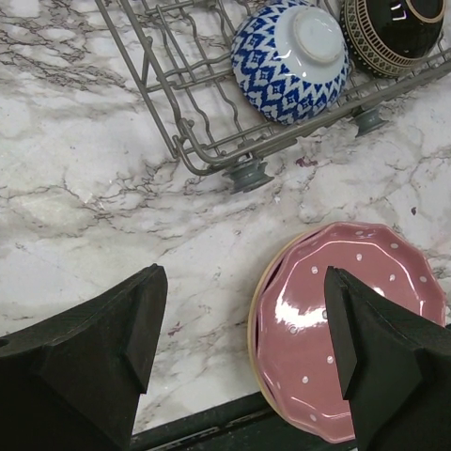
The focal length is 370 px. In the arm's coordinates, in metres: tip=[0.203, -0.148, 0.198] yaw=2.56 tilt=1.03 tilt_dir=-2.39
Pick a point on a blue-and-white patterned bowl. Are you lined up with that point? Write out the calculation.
Blue-and-white patterned bowl: pixel (288, 51)
Spot straight below the gripper: (175, 272)
Offset right in the picture ≈ 0.077 m
Offset up in the picture ≈ 0.182 m
Picture right, in the arm's axes = (cos(yaw), sin(yaw)) = (cos(2.56), sin(2.56)) = (-0.836, 0.549)
Picture up, in the arm's axes = (-sin(yaw), cos(yaw)) = (-0.549, -0.836)
Move = offset right × picture right + offset up × picture up = 0.077 × (-0.836, 0.549) + 0.182 × (-0.549, -0.836) = (-0.164, -0.110) m
Target = tip + move = (0.203, -0.148) + (-0.164, -0.110) = (0.039, -0.258) m
Distance to move = √((-0.164)² + (-0.110)²) = 0.197 m
Lined up (within 0.02 m)? 0.197 ≥ 0.02, so no
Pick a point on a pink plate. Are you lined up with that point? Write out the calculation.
Pink plate: pixel (294, 351)
Spot straight below the gripper: (175, 272)
Offset right in the picture ≈ 0.102 m
Offset up in the picture ≈ -0.070 m
Picture right, in the arm's axes = (cos(yaw), sin(yaw)) = (cos(2.56), sin(2.56)) = (-0.836, 0.549)
Picture up, in the arm's axes = (-sin(yaw), cos(yaw)) = (-0.549, -0.836)
Move = offset right × picture right + offset up × picture up = 0.102 × (-0.836, 0.549) + (-0.070) × (-0.549, -0.836) = (-0.047, 0.115) m
Target = tip + move = (0.203, -0.148) + (-0.047, 0.115) = (0.156, -0.033) m
Distance to move = √((-0.047)² + 0.115²) = 0.124 m
Lined up (within 0.02 m)? 0.124 ≥ 0.02, so no
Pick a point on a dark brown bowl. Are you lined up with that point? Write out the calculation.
Dark brown bowl: pixel (391, 37)
Spot straight below the gripper: (175, 272)
Offset right in the picture ≈ 0.190 m
Offset up in the picture ≈ 0.228 m
Picture right, in the arm's axes = (cos(yaw), sin(yaw)) = (cos(2.56), sin(2.56)) = (-0.836, 0.549)
Picture up, in the arm's axes = (-sin(yaw), cos(yaw)) = (-0.549, -0.836)
Move = offset right × picture right + offset up × picture up = 0.190 × (-0.836, 0.549) + 0.228 × (-0.549, -0.836) = (-0.284, -0.086) m
Target = tip + move = (0.203, -0.148) + (-0.284, -0.086) = (-0.081, -0.234) m
Distance to move = √((-0.284)² + (-0.086)²) = 0.297 m
Lined up (within 0.02 m)? 0.297 ≥ 0.02, so no
